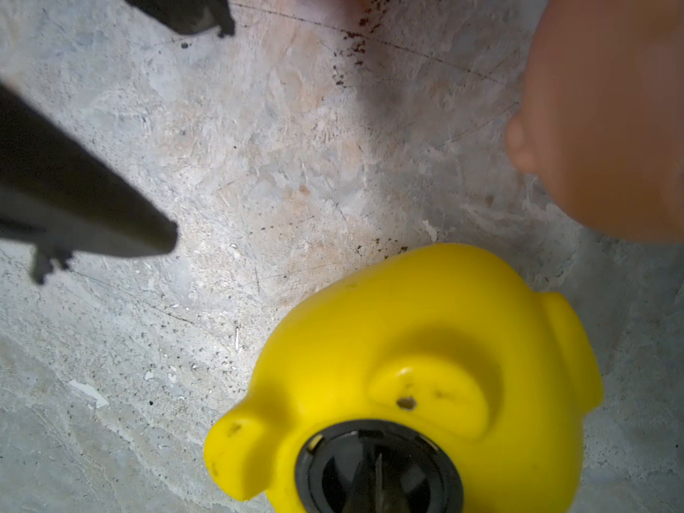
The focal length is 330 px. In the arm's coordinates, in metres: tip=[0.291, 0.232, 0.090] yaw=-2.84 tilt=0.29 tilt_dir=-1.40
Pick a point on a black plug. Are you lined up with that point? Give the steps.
Black plug: pixel (334, 477)
Going straight down, the gripper lands at: (365, 360)
Offset right in the picture ≈ -0.010 m
Offset up in the picture ≈ 0.001 m
Picture right, in the arm's axes = (cos(yaw), sin(yaw)) = (cos(-2.84), sin(-2.84)) = (-0.955, -0.297)
Picture up, in the arm's axes = (-sin(yaw), cos(yaw)) = (0.297, -0.955)
Move = offset right · picture right + offset up · picture up = -0.010 · (-0.955, -0.297) + 0.001 · (0.297, -0.955) = (0.010, 0.002) m
Goal = tip + move = (0.291, 0.232) + (0.010, 0.002) = (0.301, 0.234) m
Distance to move = √(0.010² + 0.002²) = 0.010 m
Lined up (within 0.02 m)? 0.010 < 0.02, so yes
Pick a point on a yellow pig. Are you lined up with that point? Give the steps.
Yellow pig: pixel (400, 356)
Going straight down, the gripper lands at: (365, 360)
Offset right in the picture ≈ 0.006 m
Offset up in the picture ≈ 0.039 m
Picture right, in the arm's axes = (cos(yaw), sin(yaw)) = (cos(-2.84), sin(-2.84)) = (-0.955, -0.297)
Picture up, in the arm's axes = (-sin(yaw), cos(yaw)) = (0.297, -0.955)
Move = offset right · picture right + offset up · picture up = 0.006 · (-0.955, -0.297) + 0.039 · (0.297, -0.955) = (0.006, -0.039) m
Goal = tip + move = (0.291, 0.232) + (0.006, -0.039) = (0.297, 0.193) m
Distance to move = √(0.006² + (-0.039)²) = 0.039 m
Lined up (within 0.02 m)? 0.039 ≥ 0.02, so no
